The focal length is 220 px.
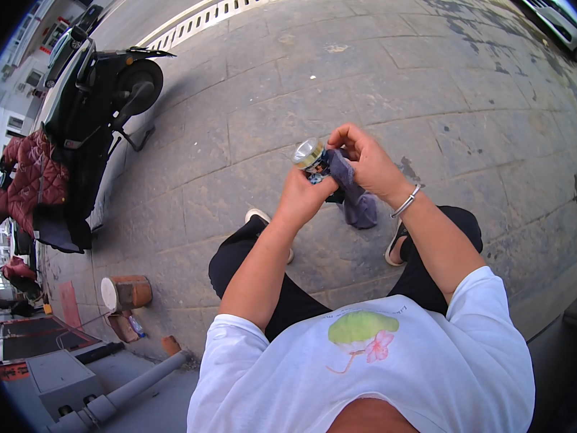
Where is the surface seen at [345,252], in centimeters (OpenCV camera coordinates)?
(20.6, 13.2, 78.5)

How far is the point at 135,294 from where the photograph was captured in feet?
2.841

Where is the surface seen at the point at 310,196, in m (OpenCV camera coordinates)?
(0.029, -0.026, 0.295)

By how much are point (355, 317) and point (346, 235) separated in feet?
1.638

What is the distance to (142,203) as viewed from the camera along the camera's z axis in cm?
107.4

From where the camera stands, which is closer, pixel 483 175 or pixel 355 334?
pixel 355 334

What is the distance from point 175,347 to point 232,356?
929 mm

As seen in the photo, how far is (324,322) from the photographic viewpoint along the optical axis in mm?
325

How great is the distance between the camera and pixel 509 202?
1.991 feet

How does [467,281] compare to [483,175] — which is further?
[483,175]

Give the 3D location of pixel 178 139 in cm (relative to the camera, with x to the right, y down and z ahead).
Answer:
(-61.0, -42.0, 107.2)

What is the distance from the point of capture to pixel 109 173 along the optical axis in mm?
1218

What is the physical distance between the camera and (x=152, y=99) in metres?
1.026

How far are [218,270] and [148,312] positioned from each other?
3.122 ft

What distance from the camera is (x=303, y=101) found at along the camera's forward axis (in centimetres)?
91.3

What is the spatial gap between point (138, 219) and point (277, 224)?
1.153 meters

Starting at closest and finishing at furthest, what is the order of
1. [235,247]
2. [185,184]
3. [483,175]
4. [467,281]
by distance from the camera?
[467,281]
[235,247]
[483,175]
[185,184]

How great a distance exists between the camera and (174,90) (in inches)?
46.21

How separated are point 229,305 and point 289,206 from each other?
0.182m

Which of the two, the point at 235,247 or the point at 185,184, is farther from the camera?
the point at 185,184

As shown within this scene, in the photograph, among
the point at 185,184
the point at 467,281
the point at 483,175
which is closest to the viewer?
the point at 467,281

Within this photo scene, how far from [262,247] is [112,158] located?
5.388 ft

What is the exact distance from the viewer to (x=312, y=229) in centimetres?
82.3
